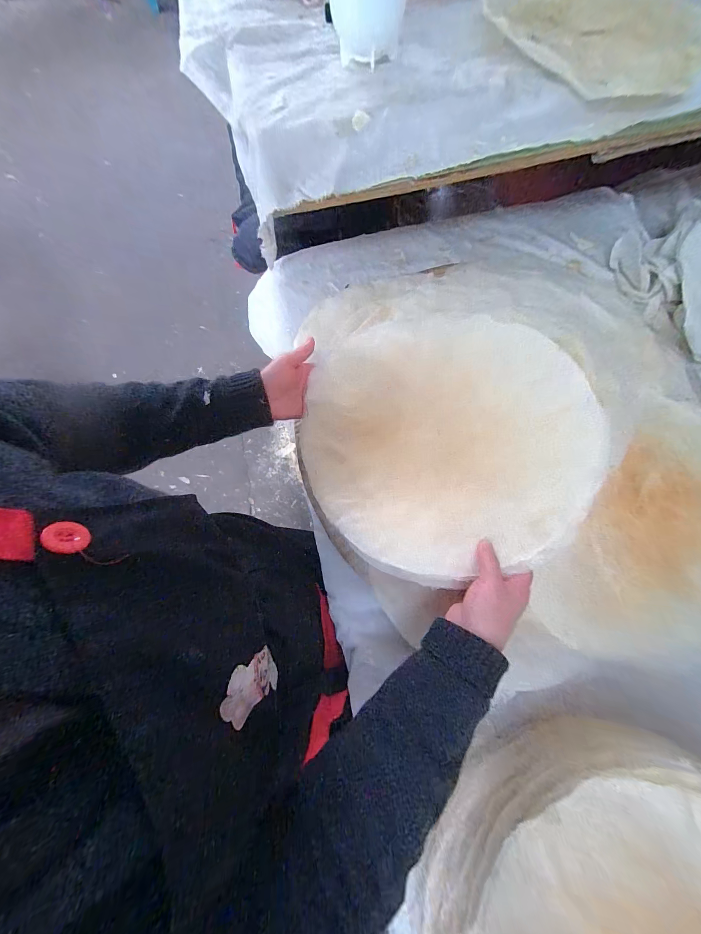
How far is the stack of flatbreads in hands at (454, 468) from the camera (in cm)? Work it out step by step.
Opposite edges: (300, 447), (610, 447)
True size ≈ 40.8 cm
Size in pixels = 610 - 300 = 310 px
Focal length ≈ 310 px
Depth = focal length × true size / size in pixels = 310 × 40.8 / 310 = 40.8 cm
